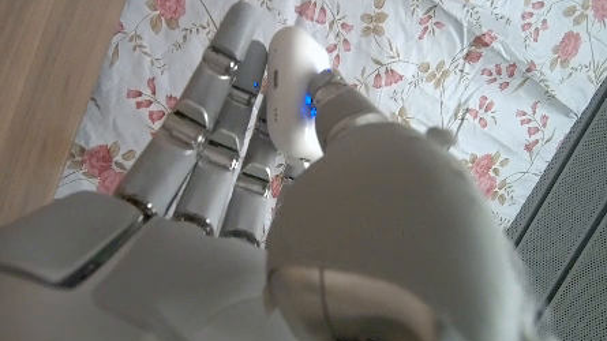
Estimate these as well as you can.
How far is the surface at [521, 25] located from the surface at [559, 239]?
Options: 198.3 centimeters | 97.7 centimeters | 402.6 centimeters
97.7 centimeters
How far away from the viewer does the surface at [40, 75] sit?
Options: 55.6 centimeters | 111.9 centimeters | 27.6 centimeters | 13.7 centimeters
27.6 centimeters
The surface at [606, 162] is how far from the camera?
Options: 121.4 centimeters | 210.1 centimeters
121.4 centimeters
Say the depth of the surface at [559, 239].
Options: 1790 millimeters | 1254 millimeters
1254 millimeters
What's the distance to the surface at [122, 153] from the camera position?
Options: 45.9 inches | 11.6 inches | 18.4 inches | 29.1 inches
18.4 inches
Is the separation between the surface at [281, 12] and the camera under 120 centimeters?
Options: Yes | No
Yes
